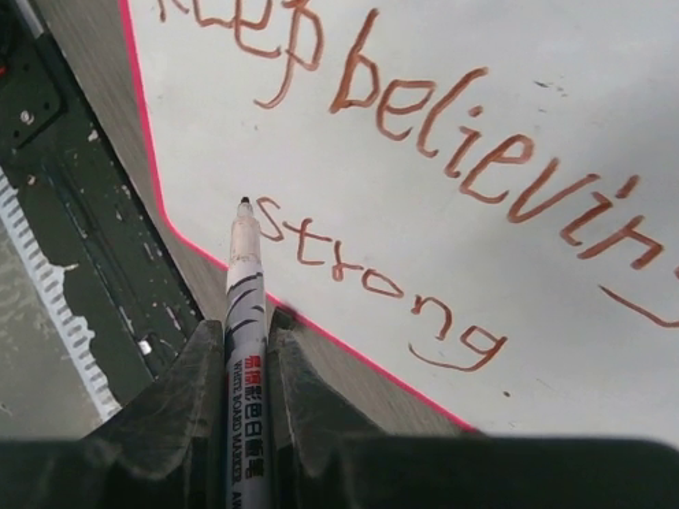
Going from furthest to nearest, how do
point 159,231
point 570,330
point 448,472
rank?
point 159,231 → point 570,330 → point 448,472

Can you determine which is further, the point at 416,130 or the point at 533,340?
the point at 533,340

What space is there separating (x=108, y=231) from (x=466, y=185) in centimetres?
33.0

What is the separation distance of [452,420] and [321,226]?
0.155 metres

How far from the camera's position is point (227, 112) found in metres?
0.297

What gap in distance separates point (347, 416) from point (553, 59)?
0.481ft

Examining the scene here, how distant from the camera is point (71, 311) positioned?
0.481 metres

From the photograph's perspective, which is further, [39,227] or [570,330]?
[39,227]

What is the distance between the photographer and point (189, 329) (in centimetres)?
45.5

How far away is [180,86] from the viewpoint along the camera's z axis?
0.304m

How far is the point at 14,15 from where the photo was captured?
1.556 ft

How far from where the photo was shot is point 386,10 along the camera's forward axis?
21.1cm

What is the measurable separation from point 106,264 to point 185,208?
5.03 inches

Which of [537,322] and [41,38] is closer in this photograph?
[537,322]

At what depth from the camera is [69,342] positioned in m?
0.485

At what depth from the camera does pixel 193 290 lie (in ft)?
1.485

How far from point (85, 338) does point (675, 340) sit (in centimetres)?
41.9

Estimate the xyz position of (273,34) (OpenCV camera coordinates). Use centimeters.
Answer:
(-2.8, -9.1, 24.6)

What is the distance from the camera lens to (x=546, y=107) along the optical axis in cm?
20.4

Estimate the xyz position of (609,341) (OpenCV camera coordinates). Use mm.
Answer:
(110, 36, 258)

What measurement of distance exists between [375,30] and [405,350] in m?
0.193

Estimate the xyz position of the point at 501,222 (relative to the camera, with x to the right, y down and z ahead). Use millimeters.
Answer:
(64, -13, 247)

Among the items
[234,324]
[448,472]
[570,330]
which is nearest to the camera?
[448,472]
